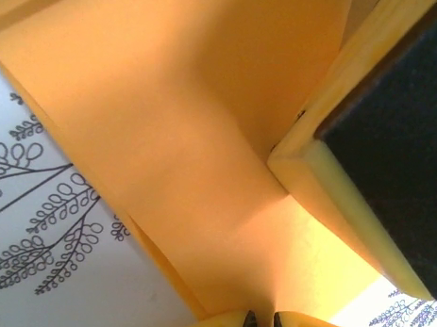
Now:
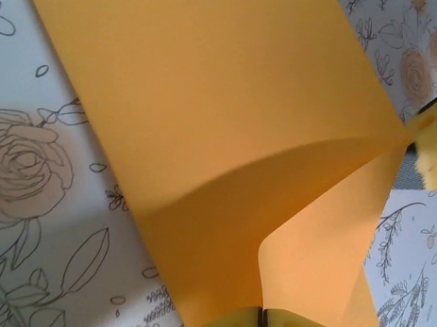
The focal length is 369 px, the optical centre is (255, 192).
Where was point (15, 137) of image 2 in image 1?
out of view
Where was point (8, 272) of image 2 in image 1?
out of view
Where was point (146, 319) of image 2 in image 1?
[16, 134]
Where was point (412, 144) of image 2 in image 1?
moved
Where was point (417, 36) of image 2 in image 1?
out of view
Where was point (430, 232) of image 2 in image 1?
out of view
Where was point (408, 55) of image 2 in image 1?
out of view
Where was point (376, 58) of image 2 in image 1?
out of view
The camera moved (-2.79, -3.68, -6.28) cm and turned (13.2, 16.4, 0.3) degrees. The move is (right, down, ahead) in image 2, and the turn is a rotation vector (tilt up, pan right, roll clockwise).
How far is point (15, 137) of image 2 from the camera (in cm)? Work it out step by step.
Same point in image 1: out of view, so can't triangulate
Estimated depth ≈ 9.6 cm
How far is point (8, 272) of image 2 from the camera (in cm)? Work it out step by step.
Same point in image 1: out of view, so can't triangulate
Estimated depth ≈ 9.4 cm
